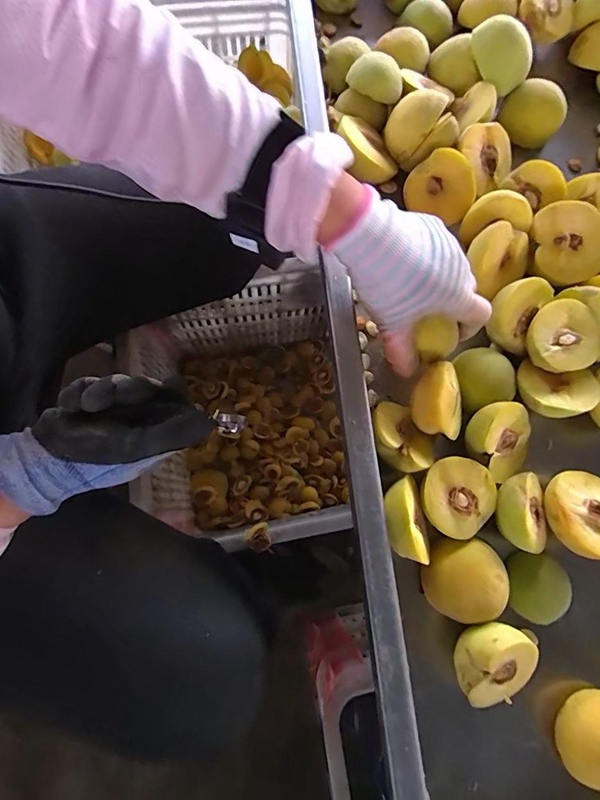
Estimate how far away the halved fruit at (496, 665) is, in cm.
31.0
